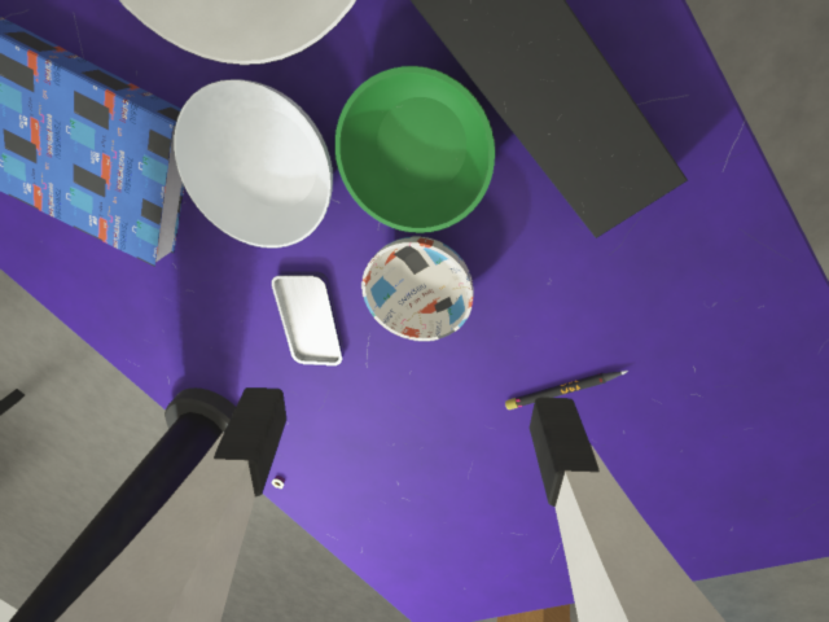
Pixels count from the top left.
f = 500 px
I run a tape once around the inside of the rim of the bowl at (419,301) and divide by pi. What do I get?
approximately 8cm
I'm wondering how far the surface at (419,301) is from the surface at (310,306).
approximately 10cm
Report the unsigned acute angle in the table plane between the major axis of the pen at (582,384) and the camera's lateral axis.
approximately 32 degrees
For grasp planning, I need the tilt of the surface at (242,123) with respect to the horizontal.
approximately 0 degrees
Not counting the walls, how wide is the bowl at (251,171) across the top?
approximately 12cm
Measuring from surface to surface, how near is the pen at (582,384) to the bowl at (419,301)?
approximately 10cm
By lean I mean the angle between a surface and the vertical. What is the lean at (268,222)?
approximately 48 degrees
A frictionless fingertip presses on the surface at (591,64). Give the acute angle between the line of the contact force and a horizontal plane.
approximately 90 degrees
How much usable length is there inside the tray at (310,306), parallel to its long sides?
approximately 9cm
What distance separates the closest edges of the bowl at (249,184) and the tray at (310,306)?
approximately 4cm
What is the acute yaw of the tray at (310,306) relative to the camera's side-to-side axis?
approximately 84 degrees
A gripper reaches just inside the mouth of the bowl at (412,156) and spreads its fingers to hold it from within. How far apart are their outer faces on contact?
approximately 10cm
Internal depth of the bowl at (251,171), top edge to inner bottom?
approximately 3cm
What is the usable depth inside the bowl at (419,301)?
approximately 3cm
